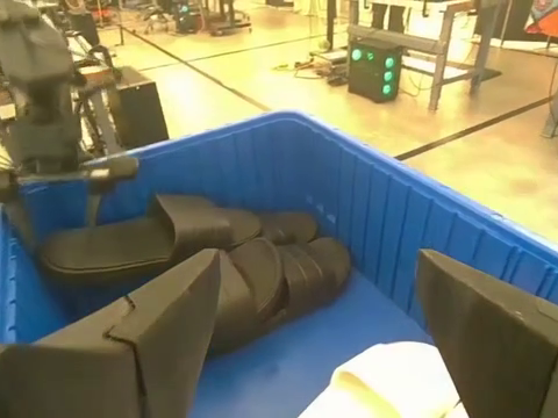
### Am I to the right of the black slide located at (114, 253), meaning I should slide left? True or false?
true

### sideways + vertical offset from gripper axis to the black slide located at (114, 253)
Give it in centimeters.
left: 22.3 centimetres and down: 15.9 centimetres

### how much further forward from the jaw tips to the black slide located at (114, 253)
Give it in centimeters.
approximately 31.4 centimetres

